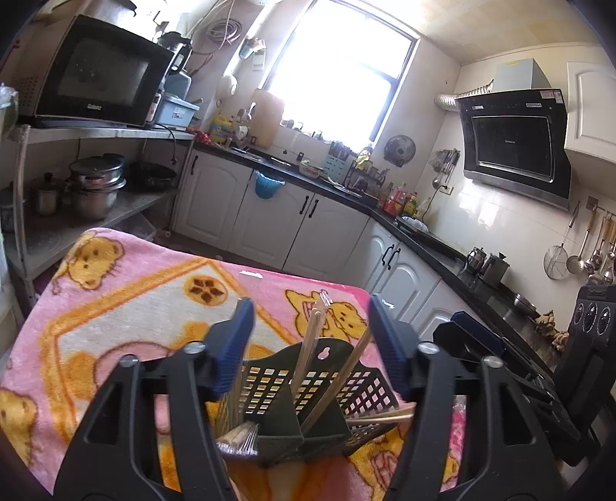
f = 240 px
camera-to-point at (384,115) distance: 6.2 feet
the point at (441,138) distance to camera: 6.0 feet
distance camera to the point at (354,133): 6.4 feet
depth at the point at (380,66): 5.7 feet
